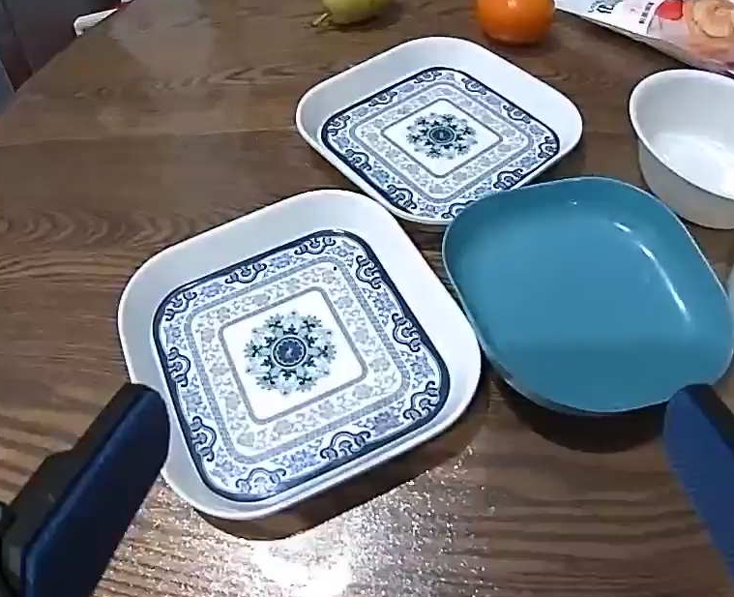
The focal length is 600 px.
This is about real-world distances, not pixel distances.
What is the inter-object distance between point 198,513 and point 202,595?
0.036 meters

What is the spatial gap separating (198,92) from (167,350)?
8.75 inches

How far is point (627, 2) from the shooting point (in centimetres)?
40.0

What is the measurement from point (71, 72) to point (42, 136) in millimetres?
90

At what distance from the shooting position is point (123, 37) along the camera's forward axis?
0.476m

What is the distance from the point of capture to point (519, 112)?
36.2cm

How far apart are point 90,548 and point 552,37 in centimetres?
46.3

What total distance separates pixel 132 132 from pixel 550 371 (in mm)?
320

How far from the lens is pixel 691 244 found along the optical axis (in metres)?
0.260

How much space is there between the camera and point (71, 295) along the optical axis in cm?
30.7

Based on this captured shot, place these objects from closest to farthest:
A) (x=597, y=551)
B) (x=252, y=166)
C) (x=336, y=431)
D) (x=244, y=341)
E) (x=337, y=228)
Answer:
(x=597, y=551), (x=336, y=431), (x=244, y=341), (x=337, y=228), (x=252, y=166)

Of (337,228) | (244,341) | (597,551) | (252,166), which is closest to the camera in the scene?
(597,551)

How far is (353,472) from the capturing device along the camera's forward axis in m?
0.221

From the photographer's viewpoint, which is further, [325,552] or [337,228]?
[337,228]

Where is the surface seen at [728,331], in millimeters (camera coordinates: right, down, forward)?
(166, 20, 238)

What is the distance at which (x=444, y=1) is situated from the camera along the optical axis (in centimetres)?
46.4

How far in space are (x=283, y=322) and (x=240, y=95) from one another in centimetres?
20.1

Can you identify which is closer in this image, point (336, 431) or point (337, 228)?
point (336, 431)

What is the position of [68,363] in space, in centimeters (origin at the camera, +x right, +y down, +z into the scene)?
(-15.6, 3.8, 28.2)

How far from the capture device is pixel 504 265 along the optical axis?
28.7 cm

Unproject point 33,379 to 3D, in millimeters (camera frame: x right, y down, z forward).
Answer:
(-176, 48, 277)

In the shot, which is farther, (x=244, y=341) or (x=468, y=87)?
(x=468, y=87)

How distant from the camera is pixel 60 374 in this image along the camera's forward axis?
0.913ft
